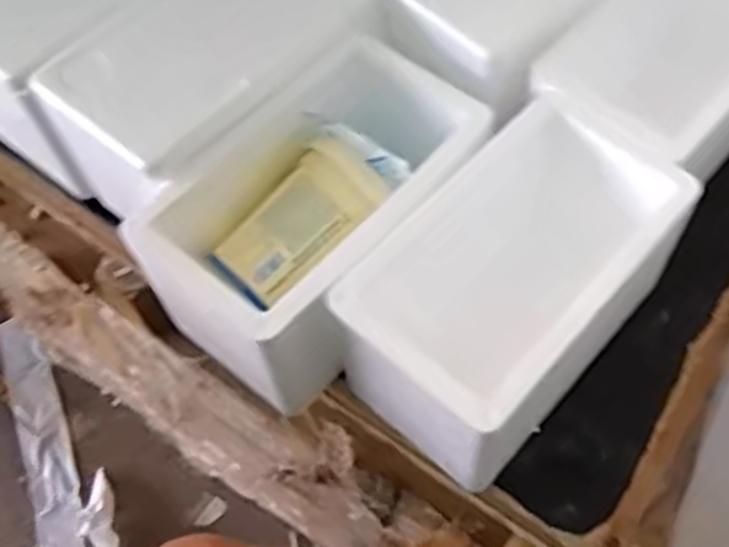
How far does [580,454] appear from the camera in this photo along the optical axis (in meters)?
0.656

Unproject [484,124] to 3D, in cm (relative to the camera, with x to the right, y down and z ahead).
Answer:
(9.2, -11.3, 63.0)

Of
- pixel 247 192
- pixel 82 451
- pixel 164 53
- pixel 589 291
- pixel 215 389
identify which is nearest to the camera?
pixel 589 291

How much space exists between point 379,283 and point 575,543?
10.14 inches

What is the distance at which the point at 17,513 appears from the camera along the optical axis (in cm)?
150.3

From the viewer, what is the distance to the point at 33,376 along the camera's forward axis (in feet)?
5.289

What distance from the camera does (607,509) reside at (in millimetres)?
643

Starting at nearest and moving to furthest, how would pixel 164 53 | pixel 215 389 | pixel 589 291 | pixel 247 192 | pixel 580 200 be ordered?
pixel 589 291
pixel 580 200
pixel 247 192
pixel 164 53
pixel 215 389

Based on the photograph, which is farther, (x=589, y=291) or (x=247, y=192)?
(x=247, y=192)

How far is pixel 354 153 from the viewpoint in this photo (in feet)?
2.198

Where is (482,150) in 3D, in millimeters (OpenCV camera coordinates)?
(89, -93, 624)

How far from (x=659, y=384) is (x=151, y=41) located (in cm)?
53.0

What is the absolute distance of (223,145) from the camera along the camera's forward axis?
65.8cm

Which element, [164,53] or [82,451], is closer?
[164,53]

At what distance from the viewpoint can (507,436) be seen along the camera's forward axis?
2.139 feet

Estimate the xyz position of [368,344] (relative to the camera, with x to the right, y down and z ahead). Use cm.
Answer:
(0.3, 4.8, 57.4)

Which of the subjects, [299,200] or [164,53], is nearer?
[299,200]

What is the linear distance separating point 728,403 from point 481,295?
228 mm

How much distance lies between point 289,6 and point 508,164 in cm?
25.2

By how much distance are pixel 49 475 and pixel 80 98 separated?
956 millimetres

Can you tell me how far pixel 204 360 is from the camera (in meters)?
0.862

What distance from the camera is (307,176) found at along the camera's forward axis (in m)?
0.672
